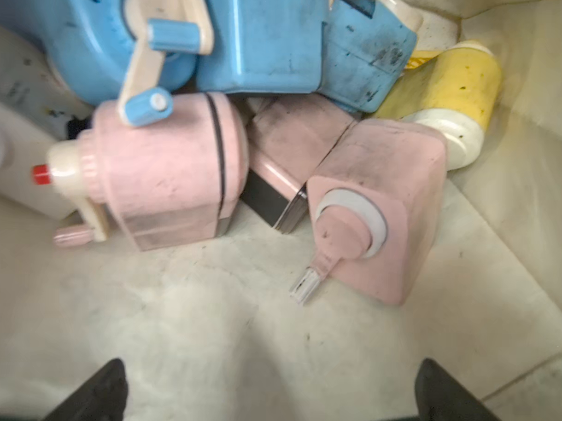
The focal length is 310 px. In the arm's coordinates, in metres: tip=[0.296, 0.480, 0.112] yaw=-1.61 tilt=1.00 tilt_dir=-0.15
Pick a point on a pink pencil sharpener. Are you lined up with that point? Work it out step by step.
Pink pencil sharpener: at (379, 203)
Where the gripper would land, going straight down: (244, 388)
Gap right in the picture ≈ 0.051 m
Gap up in the picture ≈ 0.067 m
Picture right, in the arm's axes = (cos(yaw), sin(yaw)) = (cos(-1.61), sin(-1.61)) = (-0.039, -0.999)
Picture up, in the arm's axes = (-sin(yaw), cos(yaw)) = (0.999, -0.039)
Move = gap right * picture right + gap up * picture up = 0.051 * (-0.039, -0.999) + 0.067 * (0.999, -0.039) = (0.065, -0.054) m
Goal = tip + move = (0.296, 0.480) + (0.065, -0.054) = (0.361, 0.426) m
Distance to move = sqrt(0.065^2 + (-0.054)^2) = 0.085 m
Lined up (within 0.02 m)? 0.085 >= 0.02, so no
